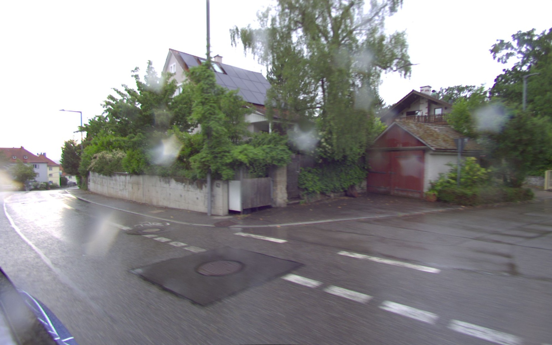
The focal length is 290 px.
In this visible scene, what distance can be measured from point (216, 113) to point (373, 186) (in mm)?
9895

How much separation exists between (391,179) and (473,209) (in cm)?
381

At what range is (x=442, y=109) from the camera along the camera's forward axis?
126 ft

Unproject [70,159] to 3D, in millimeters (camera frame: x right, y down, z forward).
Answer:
(-21124, -1209, 30098)

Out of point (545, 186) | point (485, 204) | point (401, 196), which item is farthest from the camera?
point (545, 186)

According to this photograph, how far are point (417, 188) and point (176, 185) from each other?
35.6 feet

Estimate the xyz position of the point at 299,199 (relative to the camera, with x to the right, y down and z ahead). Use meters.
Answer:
(1.14, 1.09, 11.69)

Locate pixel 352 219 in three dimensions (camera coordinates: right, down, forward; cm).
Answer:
(248, 141, 875)

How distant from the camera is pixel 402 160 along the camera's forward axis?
14.0m

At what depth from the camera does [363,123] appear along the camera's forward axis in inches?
465

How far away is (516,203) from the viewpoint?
1334 centimetres

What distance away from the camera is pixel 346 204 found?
1141cm

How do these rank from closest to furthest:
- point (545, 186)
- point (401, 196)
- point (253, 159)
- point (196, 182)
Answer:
point (253, 159)
point (196, 182)
point (401, 196)
point (545, 186)

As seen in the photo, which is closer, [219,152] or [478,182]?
[219,152]

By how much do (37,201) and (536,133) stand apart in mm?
26682

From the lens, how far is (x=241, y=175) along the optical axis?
9.53 metres

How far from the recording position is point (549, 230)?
22.6ft

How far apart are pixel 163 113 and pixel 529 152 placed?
55.9 feet

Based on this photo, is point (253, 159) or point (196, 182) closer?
point (253, 159)

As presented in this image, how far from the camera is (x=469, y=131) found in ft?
52.9

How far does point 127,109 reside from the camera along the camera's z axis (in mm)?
13133

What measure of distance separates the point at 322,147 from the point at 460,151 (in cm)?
595
